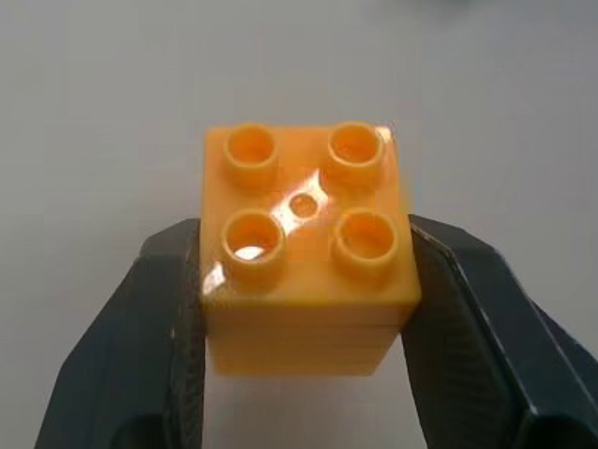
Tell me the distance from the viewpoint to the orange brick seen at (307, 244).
roughly 3.4 inches

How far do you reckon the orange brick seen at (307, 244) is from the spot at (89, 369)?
roughly 1.4 inches

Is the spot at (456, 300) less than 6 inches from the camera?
yes

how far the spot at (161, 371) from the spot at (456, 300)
roughly 1.4 inches

